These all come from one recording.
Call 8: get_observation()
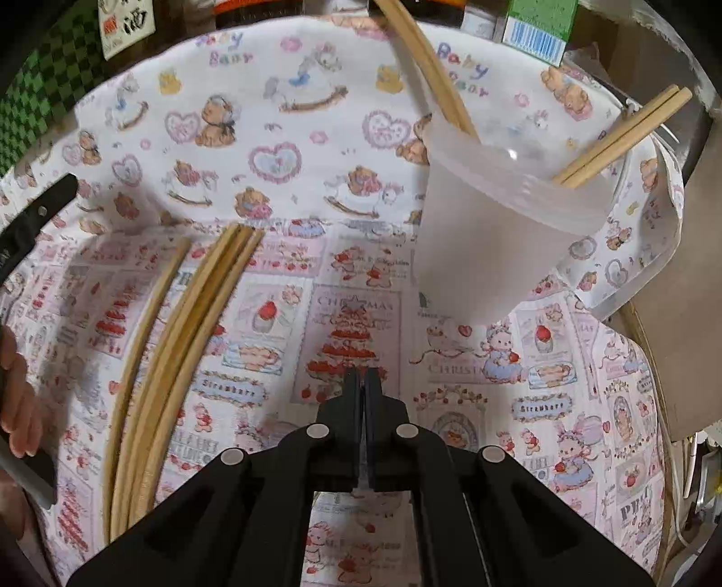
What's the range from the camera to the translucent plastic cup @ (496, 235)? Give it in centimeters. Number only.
10.1

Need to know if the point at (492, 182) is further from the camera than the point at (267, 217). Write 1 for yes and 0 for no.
0

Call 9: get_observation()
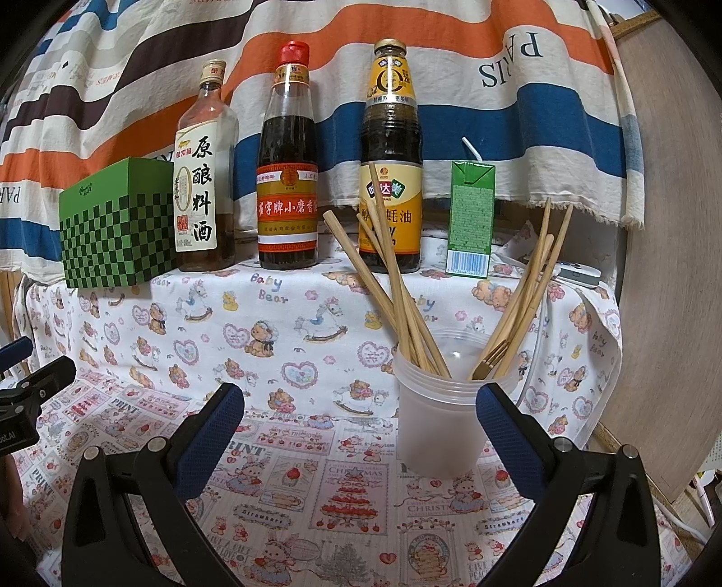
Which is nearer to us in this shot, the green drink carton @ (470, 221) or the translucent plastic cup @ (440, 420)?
translucent plastic cup

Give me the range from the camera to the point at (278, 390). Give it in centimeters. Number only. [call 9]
26.9

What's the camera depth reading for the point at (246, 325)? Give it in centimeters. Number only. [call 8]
15.1

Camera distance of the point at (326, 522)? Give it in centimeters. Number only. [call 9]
15.1

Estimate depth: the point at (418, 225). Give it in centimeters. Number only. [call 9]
24.1

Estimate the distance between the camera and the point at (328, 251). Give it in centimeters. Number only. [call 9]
32.7

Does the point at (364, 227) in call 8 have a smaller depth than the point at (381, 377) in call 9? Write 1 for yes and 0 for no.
1

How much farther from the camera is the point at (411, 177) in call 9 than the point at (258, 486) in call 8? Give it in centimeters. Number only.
16.0

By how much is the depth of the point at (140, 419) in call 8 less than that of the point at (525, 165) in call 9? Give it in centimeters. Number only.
10.1

